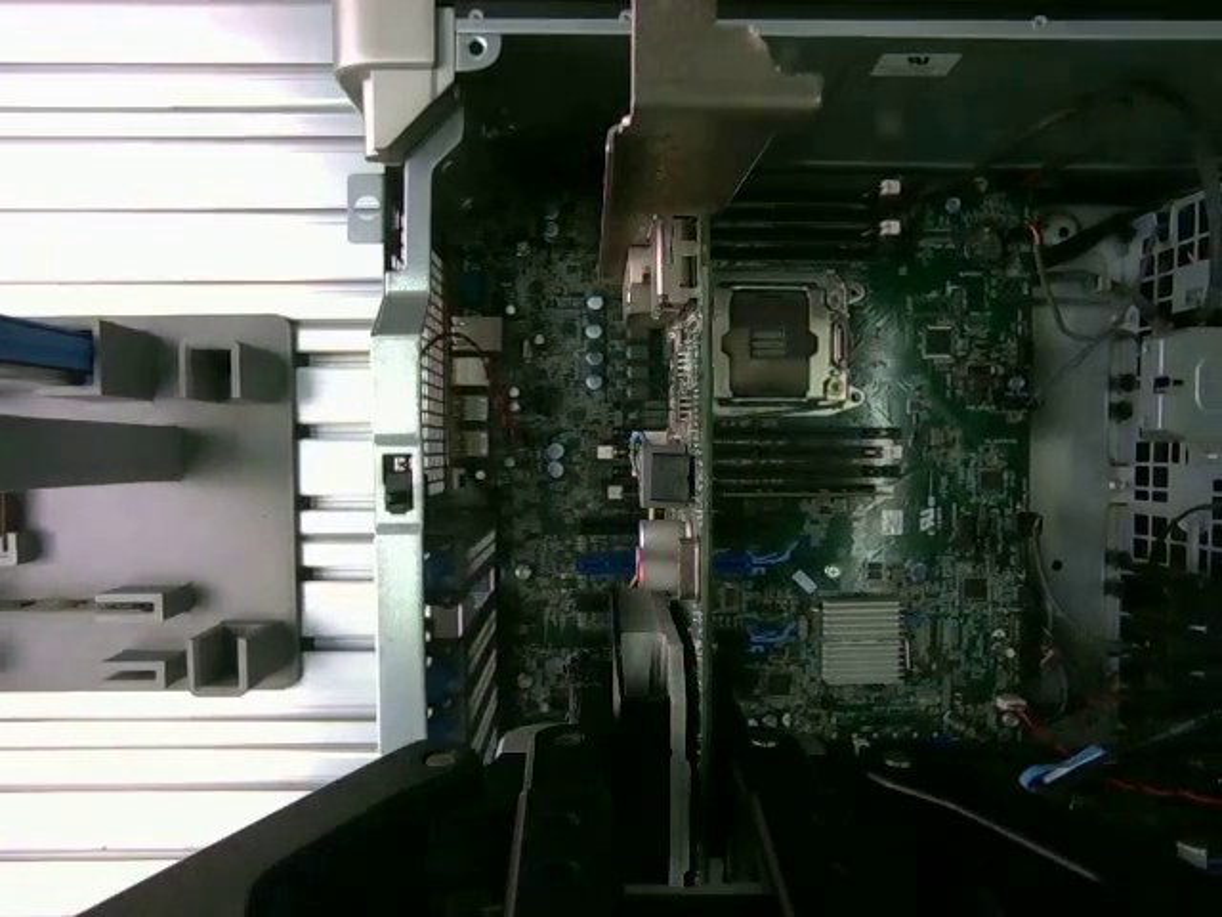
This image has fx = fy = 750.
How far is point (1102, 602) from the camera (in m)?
0.415
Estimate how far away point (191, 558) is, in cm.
41.2
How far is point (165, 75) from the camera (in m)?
0.408
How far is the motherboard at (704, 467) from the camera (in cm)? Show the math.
True span ≈ 29.4 cm
Edge pixels: (472, 467), (1026, 467)
Apparent span = 1026 − 472 = 554 px
Depth = focal length × true span ÷ apparent span = 750 × 29.4 ÷ 554 = 39.8 cm
